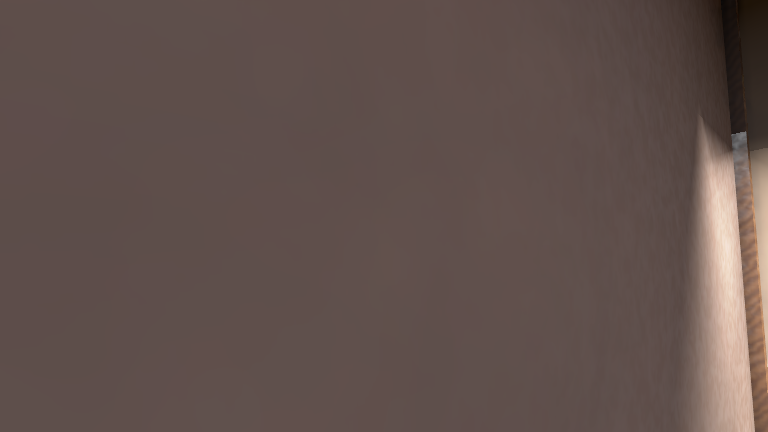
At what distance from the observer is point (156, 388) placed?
23.7 cm

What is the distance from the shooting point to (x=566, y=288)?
615 mm

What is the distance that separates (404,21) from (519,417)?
440 mm

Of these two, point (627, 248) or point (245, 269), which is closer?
point (245, 269)

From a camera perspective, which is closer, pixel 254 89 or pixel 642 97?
pixel 254 89

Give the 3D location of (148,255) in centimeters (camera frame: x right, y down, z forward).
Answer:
(-12.7, 2.1, 23.9)

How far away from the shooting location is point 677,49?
1.245 meters

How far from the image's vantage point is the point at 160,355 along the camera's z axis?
24.0 centimetres

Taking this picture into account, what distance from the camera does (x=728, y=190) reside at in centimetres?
175.6

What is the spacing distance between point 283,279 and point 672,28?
137.7 centimetres

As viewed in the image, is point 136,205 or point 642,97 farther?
point 642,97

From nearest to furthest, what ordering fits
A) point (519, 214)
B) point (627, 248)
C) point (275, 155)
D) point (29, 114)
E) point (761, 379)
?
point (29, 114), point (275, 155), point (519, 214), point (627, 248), point (761, 379)

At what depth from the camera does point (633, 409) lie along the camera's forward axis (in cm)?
78.1

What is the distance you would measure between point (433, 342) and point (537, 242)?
0.765 ft

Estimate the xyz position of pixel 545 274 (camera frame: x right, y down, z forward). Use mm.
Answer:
(209, 76, 573)

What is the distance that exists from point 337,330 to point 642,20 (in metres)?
1.051

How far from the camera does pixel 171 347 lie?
0.801 feet

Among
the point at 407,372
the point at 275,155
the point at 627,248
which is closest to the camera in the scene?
the point at 275,155

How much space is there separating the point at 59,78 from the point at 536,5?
58.0 cm

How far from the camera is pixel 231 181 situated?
275 mm

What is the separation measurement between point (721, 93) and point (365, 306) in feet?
6.824

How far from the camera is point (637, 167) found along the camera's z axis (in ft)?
2.935

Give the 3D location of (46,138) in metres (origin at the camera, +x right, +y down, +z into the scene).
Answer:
(-0.161, -0.037, 0.211)
